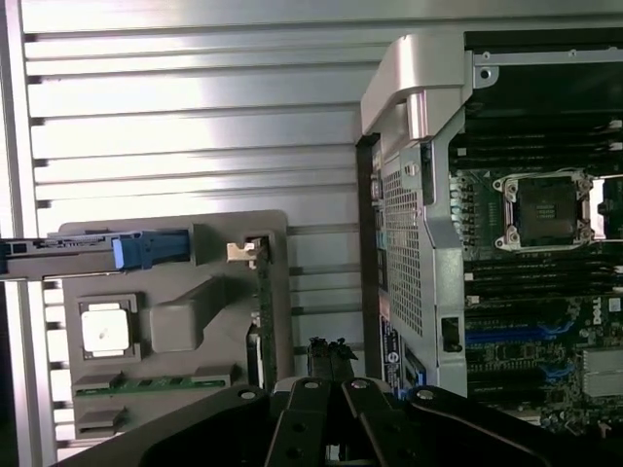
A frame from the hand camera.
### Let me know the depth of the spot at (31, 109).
Maybe 0.367m.

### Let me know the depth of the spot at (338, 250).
Maybe 0.380m.

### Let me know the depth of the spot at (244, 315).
Maybe 0.374m.

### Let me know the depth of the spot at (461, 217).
Maybe 0.363m.

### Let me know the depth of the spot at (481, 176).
Maybe 0.363m.

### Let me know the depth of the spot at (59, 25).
Maybe 0.366m.

